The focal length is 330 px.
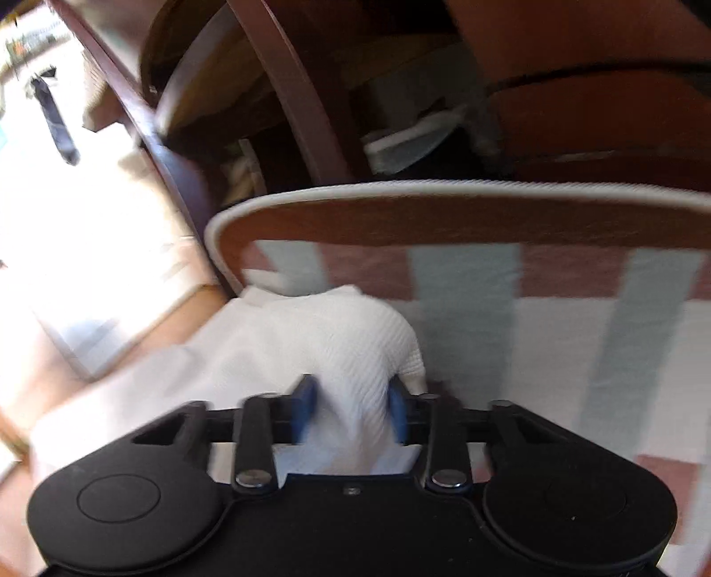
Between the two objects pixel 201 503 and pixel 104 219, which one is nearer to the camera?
pixel 201 503

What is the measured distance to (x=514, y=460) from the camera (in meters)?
0.06

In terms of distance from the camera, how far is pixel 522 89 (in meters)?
0.17

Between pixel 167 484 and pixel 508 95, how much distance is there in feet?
0.90

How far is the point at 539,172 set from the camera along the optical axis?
8.07 inches

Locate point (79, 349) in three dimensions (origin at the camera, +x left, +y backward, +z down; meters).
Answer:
(1.025, -0.942, 0.151)

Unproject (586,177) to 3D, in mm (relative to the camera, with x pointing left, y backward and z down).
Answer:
(-169, -181, -95)

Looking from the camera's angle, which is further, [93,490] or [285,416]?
[285,416]

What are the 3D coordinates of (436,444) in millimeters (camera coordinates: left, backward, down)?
(-20, -71, 31)

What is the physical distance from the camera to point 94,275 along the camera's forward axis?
96.9cm

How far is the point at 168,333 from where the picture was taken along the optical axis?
1.04 metres

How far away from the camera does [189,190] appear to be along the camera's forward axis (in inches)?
18.15

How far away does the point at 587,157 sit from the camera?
0.17m

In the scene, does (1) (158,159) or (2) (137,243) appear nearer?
(1) (158,159)

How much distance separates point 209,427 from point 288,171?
25.39 inches

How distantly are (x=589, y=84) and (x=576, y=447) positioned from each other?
22.5 centimetres

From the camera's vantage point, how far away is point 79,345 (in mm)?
940

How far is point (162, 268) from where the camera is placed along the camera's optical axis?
3.803ft

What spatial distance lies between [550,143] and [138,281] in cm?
132.4

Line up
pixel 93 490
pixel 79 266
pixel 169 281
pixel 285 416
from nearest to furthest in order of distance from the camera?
pixel 93 490 < pixel 285 416 < pixel 79 266 < pixel 169 281

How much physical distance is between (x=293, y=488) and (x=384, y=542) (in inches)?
0.81

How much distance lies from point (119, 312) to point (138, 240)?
0.29m

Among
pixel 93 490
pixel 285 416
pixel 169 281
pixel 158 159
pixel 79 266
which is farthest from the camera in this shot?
pixel 169 281
